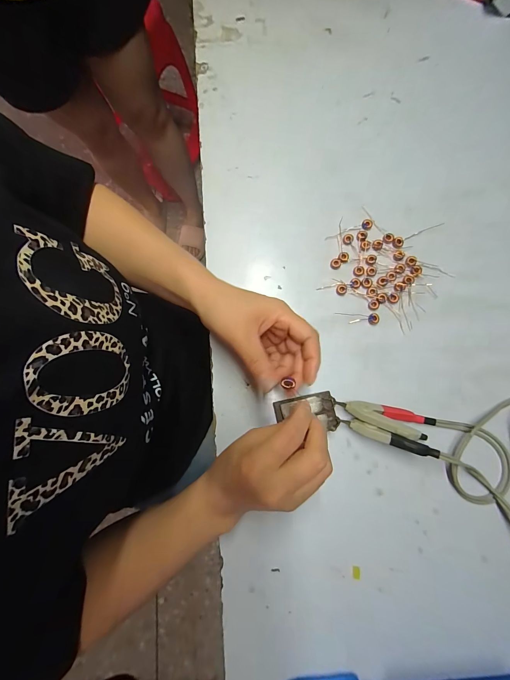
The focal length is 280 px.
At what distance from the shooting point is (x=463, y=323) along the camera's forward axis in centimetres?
33.6

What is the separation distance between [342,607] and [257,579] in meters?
0.090

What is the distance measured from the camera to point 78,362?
0.619 feet

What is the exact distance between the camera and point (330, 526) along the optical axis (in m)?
0.296

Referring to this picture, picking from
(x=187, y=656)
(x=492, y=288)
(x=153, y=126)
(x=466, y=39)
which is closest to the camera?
(x=492, y=288)

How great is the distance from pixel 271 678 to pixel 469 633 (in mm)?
199

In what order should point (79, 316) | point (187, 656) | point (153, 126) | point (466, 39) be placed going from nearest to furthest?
point (79, 316), point (466, 39), point (153, 126), point (187, 656)

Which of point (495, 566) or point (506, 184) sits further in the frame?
point (506, 184)

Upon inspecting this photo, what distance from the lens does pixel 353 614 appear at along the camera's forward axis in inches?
10.80

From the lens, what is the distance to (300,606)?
0.278m

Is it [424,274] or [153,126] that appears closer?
[424,274]

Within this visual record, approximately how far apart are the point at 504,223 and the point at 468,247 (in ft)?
0.180

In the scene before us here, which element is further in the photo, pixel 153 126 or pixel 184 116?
pixel 184 116

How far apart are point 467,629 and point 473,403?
0.725ft

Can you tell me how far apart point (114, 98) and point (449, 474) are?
969mm

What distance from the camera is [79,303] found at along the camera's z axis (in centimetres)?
19.4

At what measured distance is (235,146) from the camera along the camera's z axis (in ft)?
1.315

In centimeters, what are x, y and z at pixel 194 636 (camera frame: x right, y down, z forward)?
(-19.7, 96.2, 88.1)

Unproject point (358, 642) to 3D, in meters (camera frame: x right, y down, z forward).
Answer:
(0.103, 0.300, 0.269)

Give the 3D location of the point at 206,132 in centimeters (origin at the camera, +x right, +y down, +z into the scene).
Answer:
(-6.9, -29.5, 40.2)

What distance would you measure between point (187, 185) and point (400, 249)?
2.909 ft

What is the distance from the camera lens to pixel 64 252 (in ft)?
0.662

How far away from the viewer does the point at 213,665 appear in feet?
2.837
